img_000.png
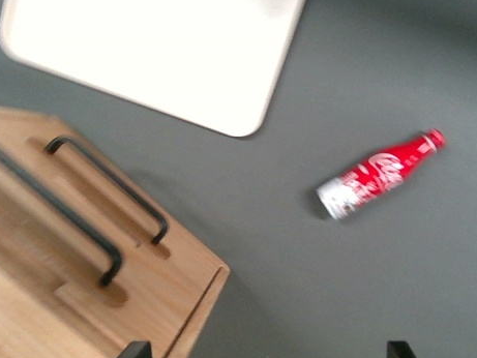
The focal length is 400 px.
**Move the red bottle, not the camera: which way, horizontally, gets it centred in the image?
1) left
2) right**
1

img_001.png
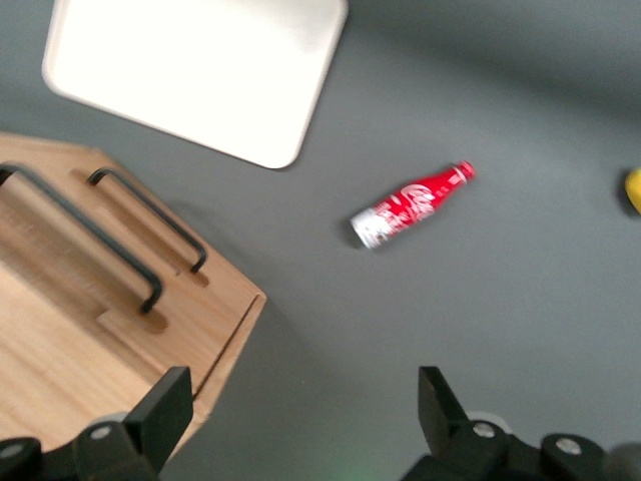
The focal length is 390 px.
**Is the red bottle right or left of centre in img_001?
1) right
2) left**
1

